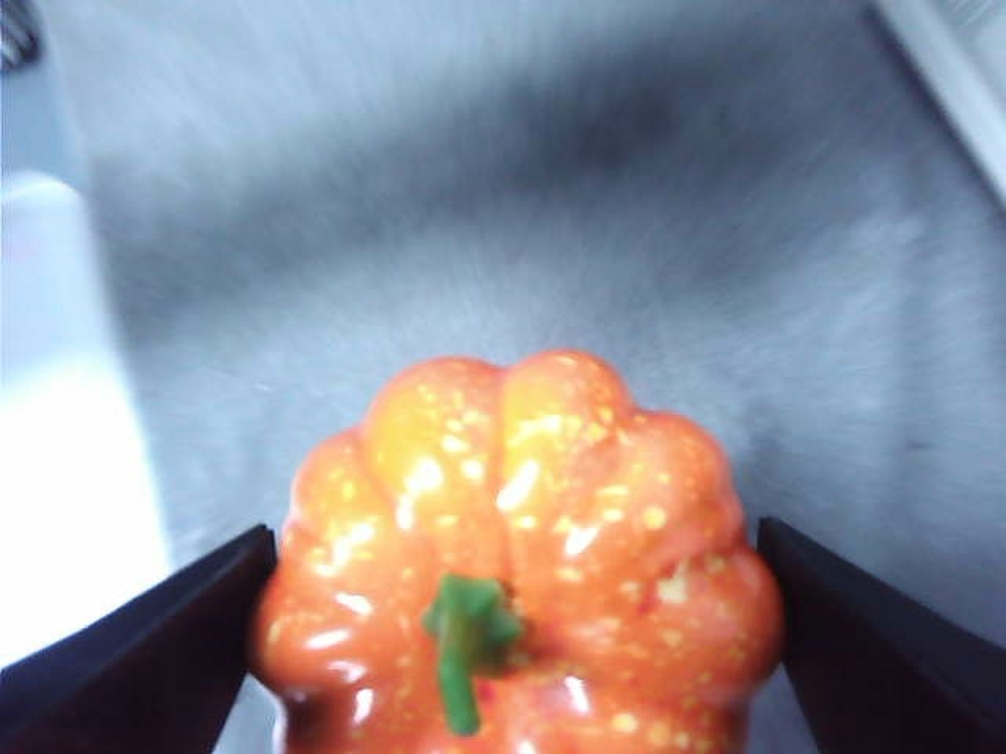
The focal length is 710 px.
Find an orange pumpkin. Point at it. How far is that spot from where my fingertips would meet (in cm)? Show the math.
Where the fingertips would meet: at (521, 544), depth ≈ 12.3 cm
Orange pumpkin: at (557, 522), depth ≈ 9.2 cm
Ahead = object depth - fingertip depth = 9.2 - 12.3 = -3.1 cm
Right of the fingertips ≈ 0.4 cm
Down from the fingertips ≈ -1.0 cm
Straight-line distance = √(ahead² + right² + down²) = √((-3.1)² + 0.4² + (-1.0)²) = 3.3 cm
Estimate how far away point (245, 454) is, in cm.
26.2
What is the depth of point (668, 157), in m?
0.279
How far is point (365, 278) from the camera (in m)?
0.278
